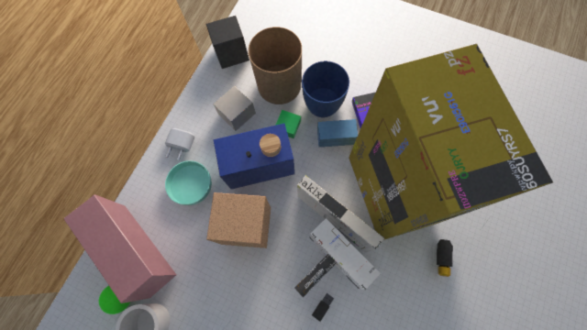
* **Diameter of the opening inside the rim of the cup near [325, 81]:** 68 mm
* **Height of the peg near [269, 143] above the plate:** 16 mm
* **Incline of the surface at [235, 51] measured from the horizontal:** 90°
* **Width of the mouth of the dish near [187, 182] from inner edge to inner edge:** 66 mm
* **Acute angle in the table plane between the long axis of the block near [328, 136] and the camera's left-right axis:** 4°
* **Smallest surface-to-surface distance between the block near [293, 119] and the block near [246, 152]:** 10 mm
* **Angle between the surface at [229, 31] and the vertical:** 90°
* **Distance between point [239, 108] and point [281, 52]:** 118 mm
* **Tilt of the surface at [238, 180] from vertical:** 0°
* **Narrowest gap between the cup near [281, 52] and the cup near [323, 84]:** 8 mm
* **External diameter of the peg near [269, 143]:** 27 mm
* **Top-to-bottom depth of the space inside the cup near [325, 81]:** 64 mm
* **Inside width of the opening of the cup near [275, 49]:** 75 mm
